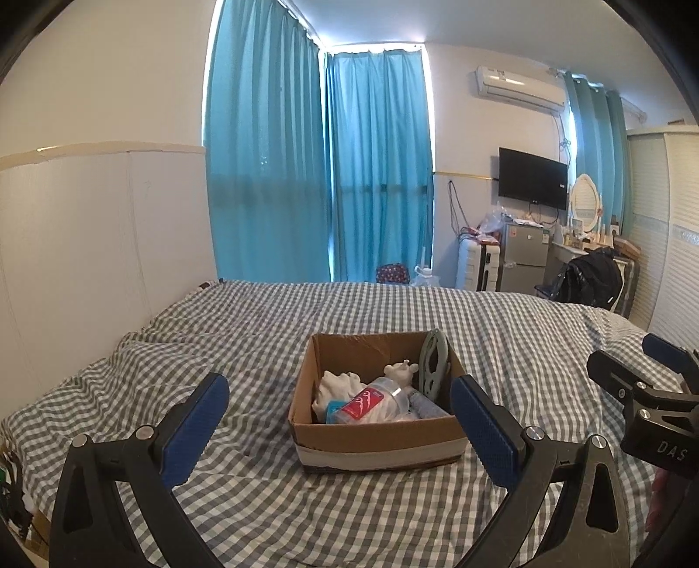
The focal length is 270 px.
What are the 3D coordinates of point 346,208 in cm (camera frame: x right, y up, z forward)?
(7.5, 80.2, 229.1)

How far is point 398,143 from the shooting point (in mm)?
2012

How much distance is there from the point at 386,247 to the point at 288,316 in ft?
6.15

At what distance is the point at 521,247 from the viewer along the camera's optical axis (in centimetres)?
161.9

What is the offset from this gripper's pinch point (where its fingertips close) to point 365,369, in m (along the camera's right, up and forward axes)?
(0.044, -0.080, 0.295)

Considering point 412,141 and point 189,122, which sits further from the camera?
point 412,141

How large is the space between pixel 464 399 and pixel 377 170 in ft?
7.77

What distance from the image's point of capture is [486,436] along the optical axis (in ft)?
0.24

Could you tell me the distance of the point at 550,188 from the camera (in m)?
1.61

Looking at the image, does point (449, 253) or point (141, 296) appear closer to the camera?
point (141, 296)

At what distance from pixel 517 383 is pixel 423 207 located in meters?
2.07

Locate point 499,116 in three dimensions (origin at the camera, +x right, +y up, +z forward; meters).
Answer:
(1.374, 1.550, 1.590)

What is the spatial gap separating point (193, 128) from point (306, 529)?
102.5 centimetres

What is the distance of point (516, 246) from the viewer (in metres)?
1.63

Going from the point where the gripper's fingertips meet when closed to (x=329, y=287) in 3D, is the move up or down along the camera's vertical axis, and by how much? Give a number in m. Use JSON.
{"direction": "up", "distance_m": 0.069}

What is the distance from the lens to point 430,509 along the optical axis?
22.2cm

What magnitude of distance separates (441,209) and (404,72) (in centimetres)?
134.1

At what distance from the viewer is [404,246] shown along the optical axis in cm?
234.2

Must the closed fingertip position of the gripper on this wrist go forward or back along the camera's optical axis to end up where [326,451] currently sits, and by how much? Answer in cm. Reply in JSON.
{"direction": "forward", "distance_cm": 13.0}

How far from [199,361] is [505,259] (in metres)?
1.96

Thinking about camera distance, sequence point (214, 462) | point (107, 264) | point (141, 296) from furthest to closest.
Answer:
point (141, 296) → point (107, 264) → point (214, 462)

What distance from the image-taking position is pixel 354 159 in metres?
2.13

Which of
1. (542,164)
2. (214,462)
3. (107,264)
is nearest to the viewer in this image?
(214,462)

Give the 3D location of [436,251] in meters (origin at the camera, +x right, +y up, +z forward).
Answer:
(0.849, 0.406, 2.193)

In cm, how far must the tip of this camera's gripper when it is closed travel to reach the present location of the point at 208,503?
23.2

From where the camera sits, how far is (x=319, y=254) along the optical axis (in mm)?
2123

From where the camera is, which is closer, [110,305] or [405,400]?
[405,400]
